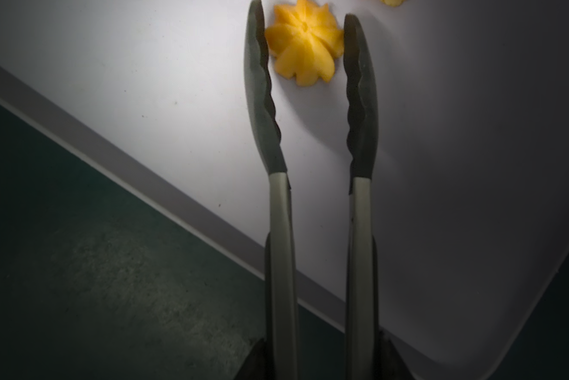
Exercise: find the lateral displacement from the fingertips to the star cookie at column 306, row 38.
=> Left: 0.3 in.
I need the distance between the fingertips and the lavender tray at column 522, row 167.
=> Roughly 6.6 in.
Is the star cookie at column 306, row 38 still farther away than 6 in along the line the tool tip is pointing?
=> No.
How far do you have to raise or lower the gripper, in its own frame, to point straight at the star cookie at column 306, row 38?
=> Up: 3.5 in.
